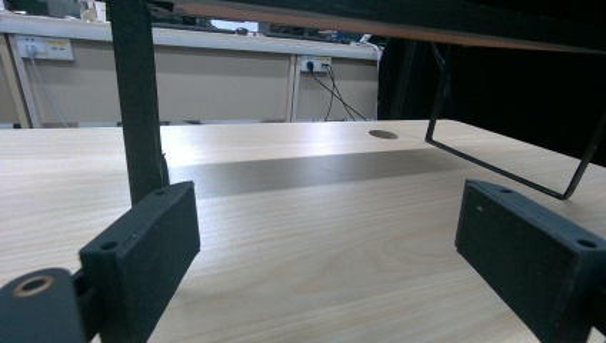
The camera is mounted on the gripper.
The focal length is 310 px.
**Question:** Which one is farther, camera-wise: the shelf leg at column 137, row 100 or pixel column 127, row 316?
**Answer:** shelf leg at column 137, row 100

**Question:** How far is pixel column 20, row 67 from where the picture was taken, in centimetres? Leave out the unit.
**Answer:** 114.8

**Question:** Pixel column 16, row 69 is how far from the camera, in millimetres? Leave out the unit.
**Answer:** 1146

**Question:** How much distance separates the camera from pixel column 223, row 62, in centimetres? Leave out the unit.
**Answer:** 130.2

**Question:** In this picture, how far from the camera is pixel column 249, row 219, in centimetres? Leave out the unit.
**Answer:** 25.5

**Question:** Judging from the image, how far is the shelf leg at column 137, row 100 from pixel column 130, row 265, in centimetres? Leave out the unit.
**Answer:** 10.9

